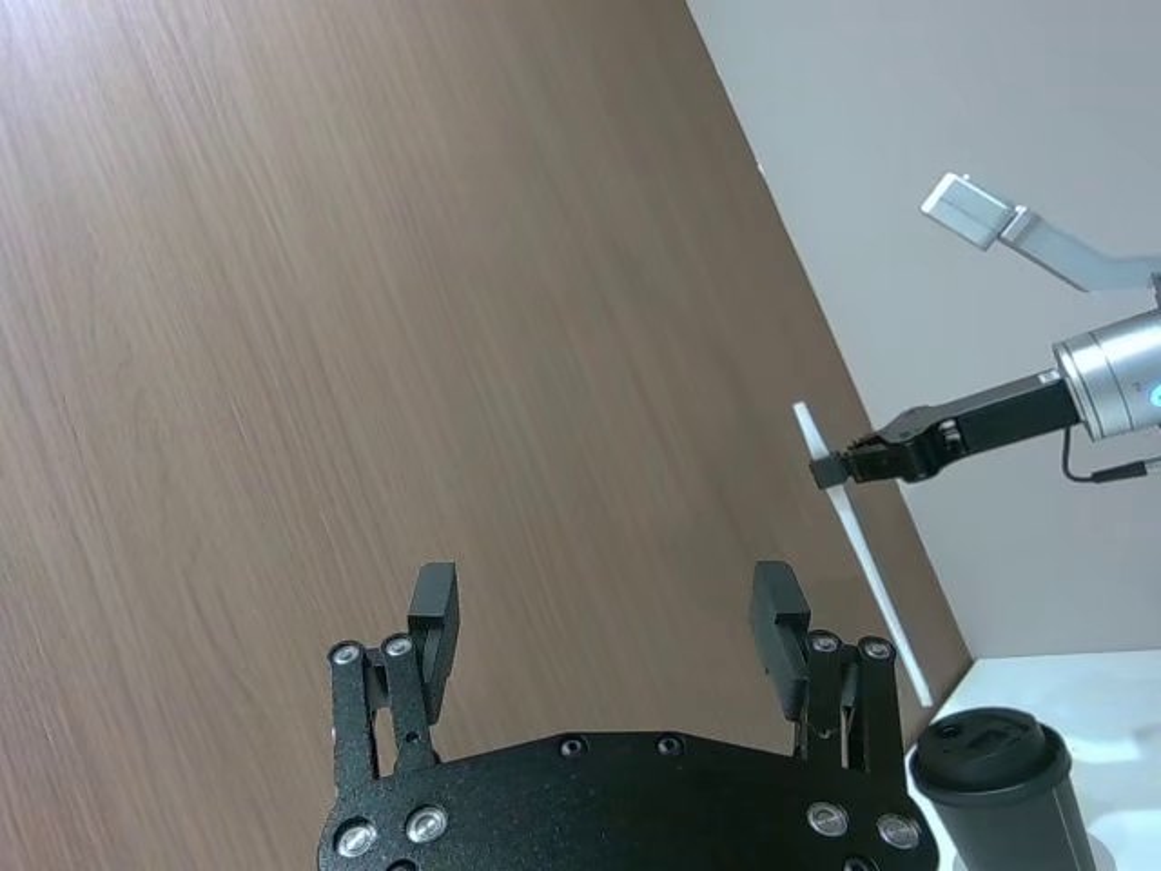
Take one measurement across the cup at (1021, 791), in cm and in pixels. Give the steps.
True size ≈ 7.3 cm
Edges: (937, 810), (1070, 781)
Size in pixels = √((1070 - 937)² + (810 - 781)²) = 136 px
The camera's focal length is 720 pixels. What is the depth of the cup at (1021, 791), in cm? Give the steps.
Depth = focal length × true size / size in pixels = 720 × 7.3 / 136 = 38.6 cm
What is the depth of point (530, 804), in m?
0.115
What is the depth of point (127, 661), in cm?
31.6
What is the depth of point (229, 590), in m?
0.348
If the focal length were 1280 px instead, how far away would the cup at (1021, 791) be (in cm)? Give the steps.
Depth = focal length × true size / size in pixels = 1280 × 7.3 / 136 = 68.7 cm
